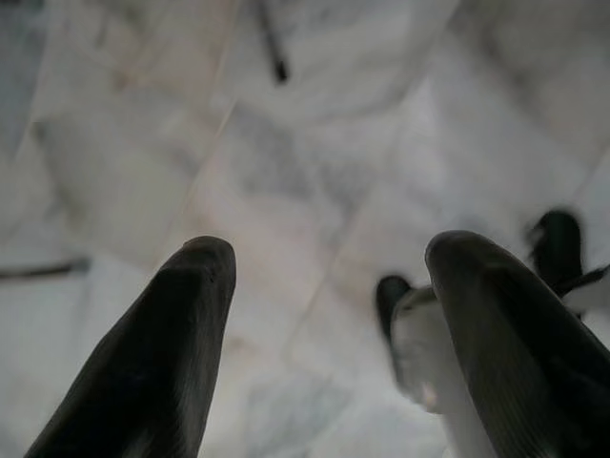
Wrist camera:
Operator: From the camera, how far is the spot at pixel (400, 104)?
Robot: ~60.8 centimeters.
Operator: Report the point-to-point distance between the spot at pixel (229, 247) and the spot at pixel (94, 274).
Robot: ~75.6 centimeters.
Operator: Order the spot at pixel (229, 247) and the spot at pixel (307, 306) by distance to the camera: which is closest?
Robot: The spot at pixel (229, 247).
